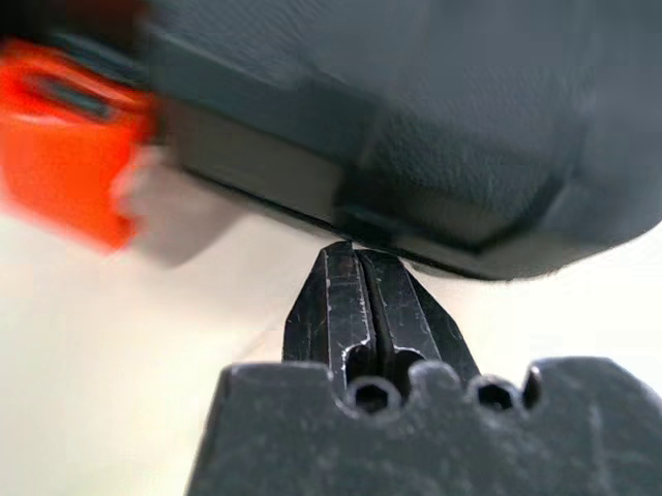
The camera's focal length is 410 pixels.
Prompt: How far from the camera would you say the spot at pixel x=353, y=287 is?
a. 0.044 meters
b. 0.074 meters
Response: b.

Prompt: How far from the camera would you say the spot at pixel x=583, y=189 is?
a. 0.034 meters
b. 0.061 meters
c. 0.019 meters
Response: b.

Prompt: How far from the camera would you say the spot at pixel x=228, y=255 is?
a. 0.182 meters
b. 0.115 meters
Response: b.

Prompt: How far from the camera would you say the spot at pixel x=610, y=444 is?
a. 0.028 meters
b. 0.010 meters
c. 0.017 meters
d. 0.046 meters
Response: d.

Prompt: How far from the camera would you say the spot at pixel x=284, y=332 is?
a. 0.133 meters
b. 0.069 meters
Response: b.

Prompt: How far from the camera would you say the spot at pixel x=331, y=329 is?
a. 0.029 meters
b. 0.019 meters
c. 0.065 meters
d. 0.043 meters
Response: c.

